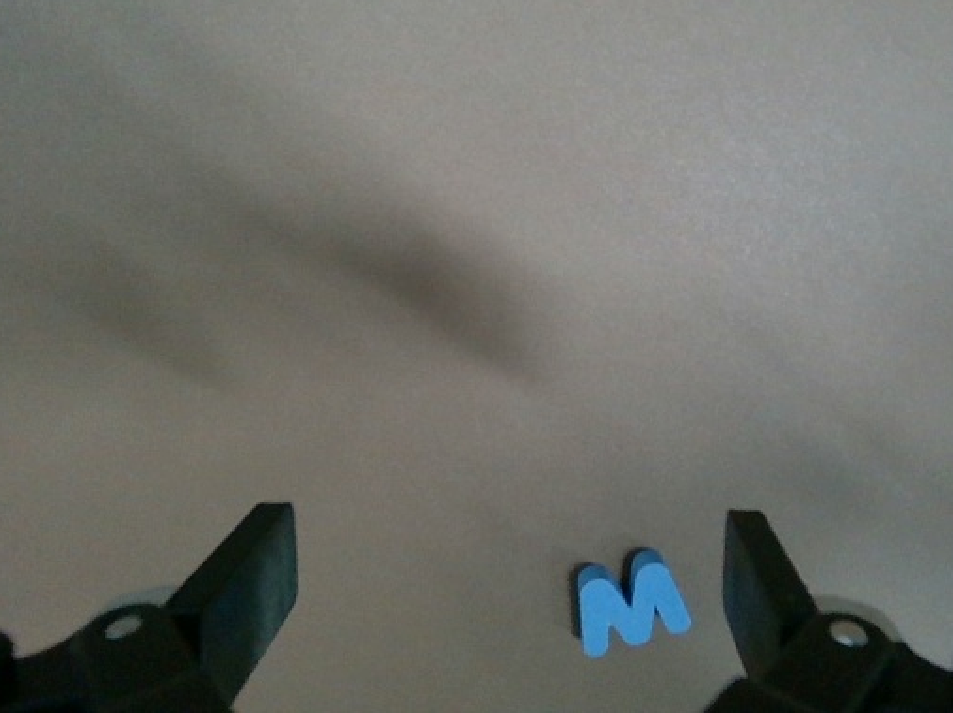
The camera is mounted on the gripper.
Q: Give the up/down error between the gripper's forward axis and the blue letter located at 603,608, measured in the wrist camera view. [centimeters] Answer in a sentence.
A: In the tool frame, the up-or-down offset from the tool line to the blue letter located at 603,608 is 5.9 cm down.
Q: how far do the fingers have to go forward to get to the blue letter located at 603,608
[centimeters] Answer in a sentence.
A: Looking down the gripper's axis, the fingertips are behind the blue letter located at 603,608 by 7.5 cm.
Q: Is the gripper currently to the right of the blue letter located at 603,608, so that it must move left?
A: no
